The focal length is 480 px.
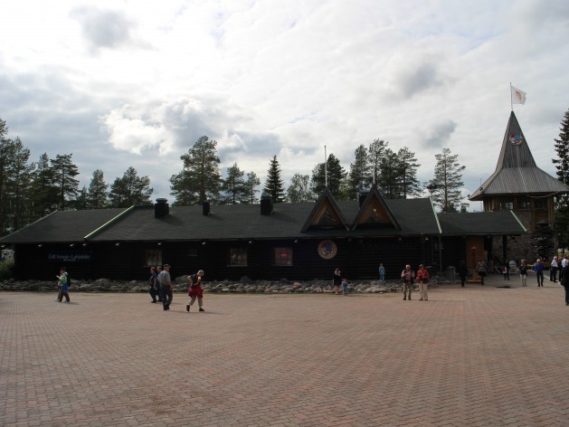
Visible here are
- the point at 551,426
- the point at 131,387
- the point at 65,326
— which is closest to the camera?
the point at 551,426

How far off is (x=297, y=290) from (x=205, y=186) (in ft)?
129

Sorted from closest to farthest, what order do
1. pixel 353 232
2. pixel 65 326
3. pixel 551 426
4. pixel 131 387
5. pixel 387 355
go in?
pixel 551 426, pixel 131 387, pixel 387 355, pixel 65 326, pixel 353 232

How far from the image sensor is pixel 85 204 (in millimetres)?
72411

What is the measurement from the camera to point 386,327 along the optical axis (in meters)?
13.6

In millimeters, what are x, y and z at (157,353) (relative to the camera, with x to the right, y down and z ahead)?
(-2690, 2970, 10256)

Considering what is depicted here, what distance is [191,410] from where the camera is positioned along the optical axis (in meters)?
6.39

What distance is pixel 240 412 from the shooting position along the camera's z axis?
6.31 m

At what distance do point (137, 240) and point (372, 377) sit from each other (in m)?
26.9

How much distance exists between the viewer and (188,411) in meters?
6.35

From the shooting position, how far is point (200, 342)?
11581 mm

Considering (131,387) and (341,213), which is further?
(341,213)

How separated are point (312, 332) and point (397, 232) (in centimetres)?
1823

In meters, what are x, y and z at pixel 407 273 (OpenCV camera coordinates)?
(5.62, 2.75, 22.06)

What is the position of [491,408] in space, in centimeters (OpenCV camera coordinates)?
(270, 254, 628)

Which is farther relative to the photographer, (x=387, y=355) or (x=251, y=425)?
(x=387, y=355)

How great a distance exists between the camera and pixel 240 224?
33.4m

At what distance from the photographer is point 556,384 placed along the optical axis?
732 cm

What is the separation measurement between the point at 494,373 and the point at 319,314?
9.48m

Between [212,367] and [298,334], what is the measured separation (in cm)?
416

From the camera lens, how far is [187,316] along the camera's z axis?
17.3 m

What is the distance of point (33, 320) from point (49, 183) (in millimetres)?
58257

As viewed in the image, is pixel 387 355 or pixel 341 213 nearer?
pixel 387 355
